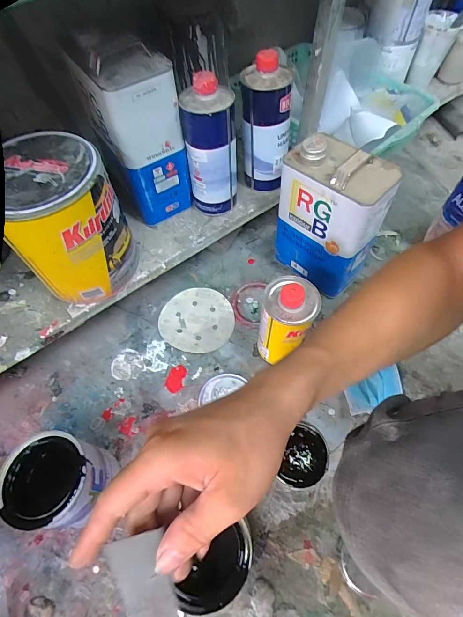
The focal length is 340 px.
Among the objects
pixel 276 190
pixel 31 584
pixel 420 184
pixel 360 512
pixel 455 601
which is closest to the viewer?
pixel 455 601

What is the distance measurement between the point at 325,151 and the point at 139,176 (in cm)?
29.2

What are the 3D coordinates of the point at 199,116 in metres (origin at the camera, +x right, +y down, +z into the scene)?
(-0.046, -0.276, 0.490)

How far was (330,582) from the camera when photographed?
18.07 inches

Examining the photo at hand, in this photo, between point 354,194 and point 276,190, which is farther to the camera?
point 276,190

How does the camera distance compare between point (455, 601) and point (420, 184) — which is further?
point (420, 184)

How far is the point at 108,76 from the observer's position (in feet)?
1.470

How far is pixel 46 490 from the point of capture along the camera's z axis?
419 millimetres

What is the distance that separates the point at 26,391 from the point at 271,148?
609 mm

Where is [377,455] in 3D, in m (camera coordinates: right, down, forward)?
(0.088, 0.089, 0.206)

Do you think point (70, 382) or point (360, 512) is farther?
point (70, 382)

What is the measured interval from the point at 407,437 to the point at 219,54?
23.98 inches

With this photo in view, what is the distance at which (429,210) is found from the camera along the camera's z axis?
31.94 inches

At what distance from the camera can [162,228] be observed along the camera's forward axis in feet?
2.081

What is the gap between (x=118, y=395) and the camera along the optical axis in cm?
60.0

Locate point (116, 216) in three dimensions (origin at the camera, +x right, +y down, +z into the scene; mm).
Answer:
(-165, -132, 491)

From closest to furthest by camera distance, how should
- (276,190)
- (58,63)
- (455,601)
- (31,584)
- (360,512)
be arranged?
(455,601) → (360,512) → (31,584) → (58,63) → (276,190)

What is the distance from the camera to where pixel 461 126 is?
965mm

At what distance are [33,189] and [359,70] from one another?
646 mm

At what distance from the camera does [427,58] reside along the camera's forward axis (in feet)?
2.509

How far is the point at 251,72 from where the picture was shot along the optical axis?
0.528 metres

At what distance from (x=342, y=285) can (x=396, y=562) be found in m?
0.560

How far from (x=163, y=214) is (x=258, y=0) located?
39.9cm
